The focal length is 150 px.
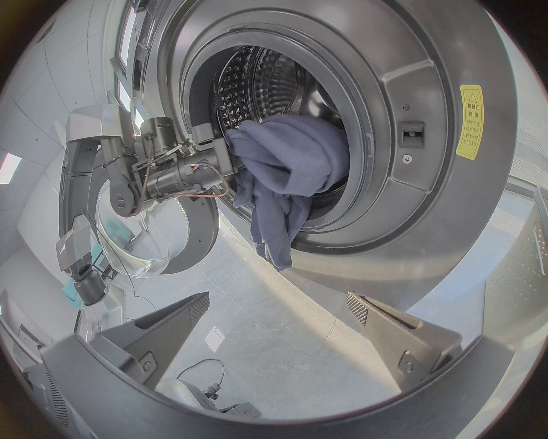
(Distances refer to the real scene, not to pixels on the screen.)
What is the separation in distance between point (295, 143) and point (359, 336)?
0.492 m

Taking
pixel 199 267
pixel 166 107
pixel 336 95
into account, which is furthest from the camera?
pixel 199 267

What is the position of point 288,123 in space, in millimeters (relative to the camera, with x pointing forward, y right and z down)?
(159, 15, -114)

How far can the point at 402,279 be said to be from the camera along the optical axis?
0.656ft

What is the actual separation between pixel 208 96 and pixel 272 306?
2.027ft

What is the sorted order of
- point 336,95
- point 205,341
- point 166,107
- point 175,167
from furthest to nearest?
point 205,341 > point 166,107 > point 175,167 > point 336,95

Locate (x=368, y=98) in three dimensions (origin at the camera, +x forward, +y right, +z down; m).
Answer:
(0.081, 0.071, -0.092)

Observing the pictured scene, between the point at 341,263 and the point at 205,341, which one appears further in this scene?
the point at 205,341

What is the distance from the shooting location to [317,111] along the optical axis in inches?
13.23

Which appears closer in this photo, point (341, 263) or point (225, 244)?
point (341, 263)

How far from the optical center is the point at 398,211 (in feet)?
0.436

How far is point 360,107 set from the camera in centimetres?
8.9

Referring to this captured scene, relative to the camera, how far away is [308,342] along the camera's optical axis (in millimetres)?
361

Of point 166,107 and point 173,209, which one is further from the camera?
point 173,209

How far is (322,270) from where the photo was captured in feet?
1.198

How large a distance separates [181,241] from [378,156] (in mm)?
475

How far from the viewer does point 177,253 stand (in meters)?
0.402

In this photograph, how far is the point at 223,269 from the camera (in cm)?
74.2

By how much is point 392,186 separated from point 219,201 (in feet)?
1.320

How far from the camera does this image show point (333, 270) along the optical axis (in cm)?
32.9

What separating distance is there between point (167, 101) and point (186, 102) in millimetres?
86

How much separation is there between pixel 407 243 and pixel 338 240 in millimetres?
113

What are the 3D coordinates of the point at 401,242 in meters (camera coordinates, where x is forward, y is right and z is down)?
(0.154, 0.160, 0.029)
